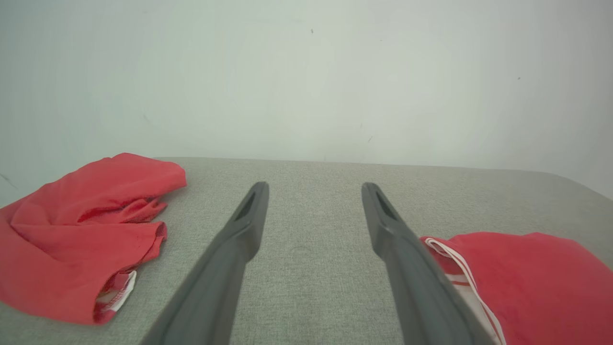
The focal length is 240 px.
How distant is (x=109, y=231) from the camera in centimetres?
23.2

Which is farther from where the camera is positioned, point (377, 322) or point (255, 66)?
point (255, 66)

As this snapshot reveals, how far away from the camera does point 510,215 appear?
0.341m

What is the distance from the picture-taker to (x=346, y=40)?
540 millimetres

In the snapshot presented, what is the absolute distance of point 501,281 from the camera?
0.679 ft

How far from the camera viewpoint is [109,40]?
0.499 m

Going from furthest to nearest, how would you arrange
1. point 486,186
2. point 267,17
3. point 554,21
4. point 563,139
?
point 563,139 → point 554,21 → point 267,17 → point 486,186

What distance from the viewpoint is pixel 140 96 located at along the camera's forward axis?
1.831ft

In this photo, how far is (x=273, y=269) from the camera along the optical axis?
23.2 cm

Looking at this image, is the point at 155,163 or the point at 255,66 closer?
the point at 155,163

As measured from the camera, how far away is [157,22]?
495mm

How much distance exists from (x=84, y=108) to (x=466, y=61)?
96.9cm

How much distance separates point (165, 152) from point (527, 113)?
3.384ft

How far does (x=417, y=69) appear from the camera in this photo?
58.1 cm

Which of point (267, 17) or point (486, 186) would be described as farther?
point (267, 17)

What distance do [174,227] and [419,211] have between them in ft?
1.055

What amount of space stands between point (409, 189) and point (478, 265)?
0.174 metres

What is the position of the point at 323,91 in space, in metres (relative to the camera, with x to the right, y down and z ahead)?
(0.044, -0.188, 0.586)

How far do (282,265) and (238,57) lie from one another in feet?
1.591

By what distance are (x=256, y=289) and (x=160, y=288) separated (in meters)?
0.088

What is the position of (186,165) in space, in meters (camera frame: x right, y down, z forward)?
(-0.216, -0.002, 0.418)

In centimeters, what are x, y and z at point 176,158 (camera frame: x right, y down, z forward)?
(-25.5, -1.5, 45.4)

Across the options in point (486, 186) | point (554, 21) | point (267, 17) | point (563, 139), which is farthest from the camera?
point (563, 139)
